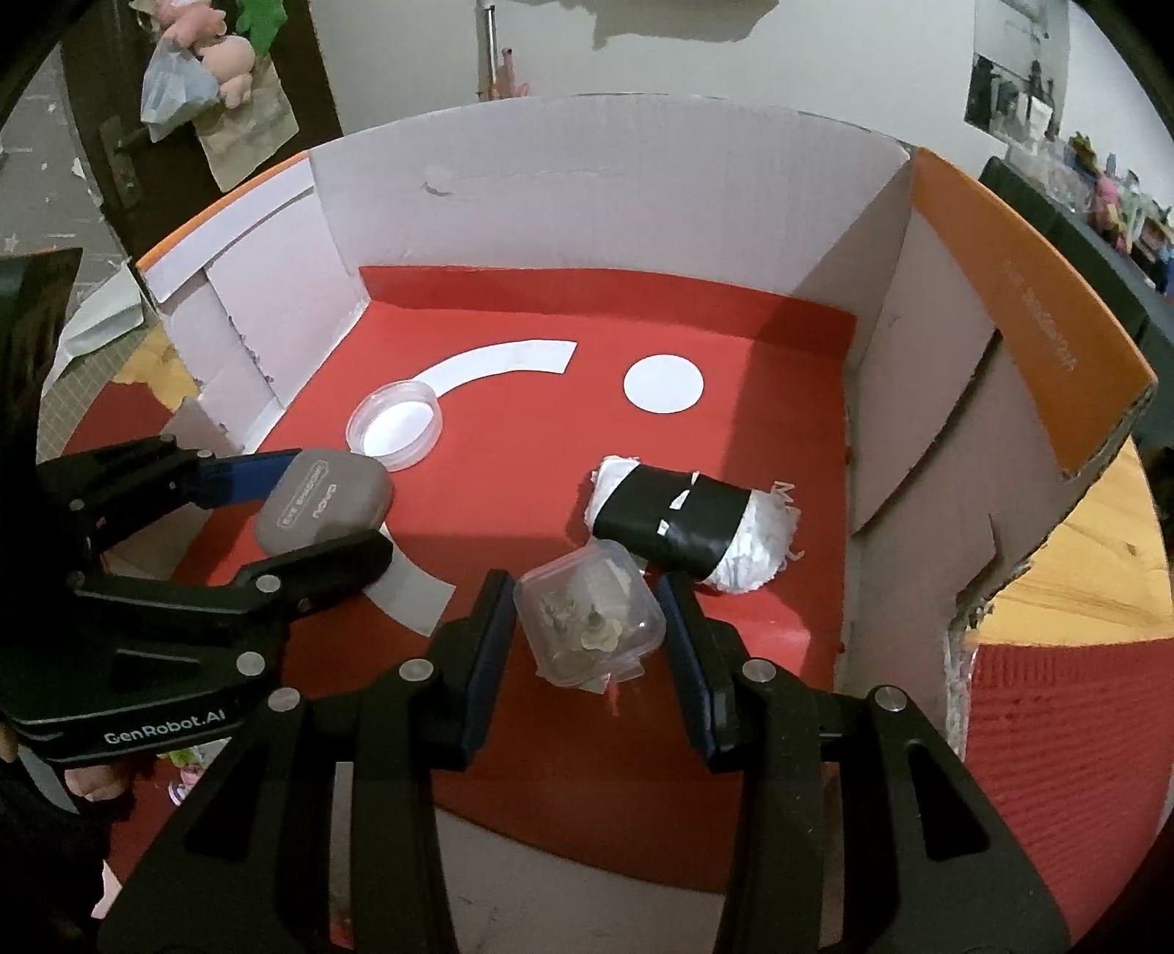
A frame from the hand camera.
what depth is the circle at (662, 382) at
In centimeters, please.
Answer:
18.1 cm.
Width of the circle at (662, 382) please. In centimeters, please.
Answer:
3.3 cm.
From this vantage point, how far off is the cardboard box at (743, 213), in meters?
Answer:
0.145 m.
